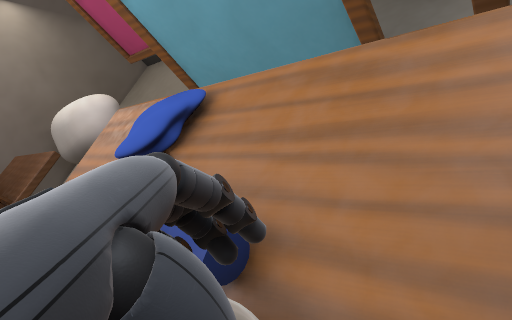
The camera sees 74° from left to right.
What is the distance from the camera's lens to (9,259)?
0.059 metres

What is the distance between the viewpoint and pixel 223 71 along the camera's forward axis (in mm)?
1944

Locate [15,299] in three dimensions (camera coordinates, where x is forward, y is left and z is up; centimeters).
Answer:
(5.4, 3.9, -2.2)

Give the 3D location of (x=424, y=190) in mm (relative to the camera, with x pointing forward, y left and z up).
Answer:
(305, -152, -27)

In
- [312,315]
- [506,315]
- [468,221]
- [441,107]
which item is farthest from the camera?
[441,107]

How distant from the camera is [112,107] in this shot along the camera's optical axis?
266.6 cm

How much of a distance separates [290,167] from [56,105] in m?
3.294

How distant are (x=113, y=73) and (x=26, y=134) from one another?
104.0 centimetres

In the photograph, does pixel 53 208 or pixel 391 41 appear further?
pixel 391 41

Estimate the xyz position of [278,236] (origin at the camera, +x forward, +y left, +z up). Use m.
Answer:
(0.365, -0.024, -0.083)

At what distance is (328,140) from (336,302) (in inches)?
7.48

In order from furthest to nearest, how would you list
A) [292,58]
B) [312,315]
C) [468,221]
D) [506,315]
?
[292,58], [312,315], [468,221], [506,315]

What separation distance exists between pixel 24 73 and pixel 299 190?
3329 mm

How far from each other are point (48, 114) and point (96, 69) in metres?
0.662

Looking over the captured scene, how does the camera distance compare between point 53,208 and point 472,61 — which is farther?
point 472,61

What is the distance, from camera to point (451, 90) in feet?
1.159

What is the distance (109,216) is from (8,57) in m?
3.515

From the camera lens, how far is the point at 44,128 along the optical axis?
300.4cm

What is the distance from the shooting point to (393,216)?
0.306m

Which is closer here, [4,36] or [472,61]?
[472,61]

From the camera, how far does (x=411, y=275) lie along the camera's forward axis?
0.269m

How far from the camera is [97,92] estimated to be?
133.05 inches

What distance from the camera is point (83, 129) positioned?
2.575 metres
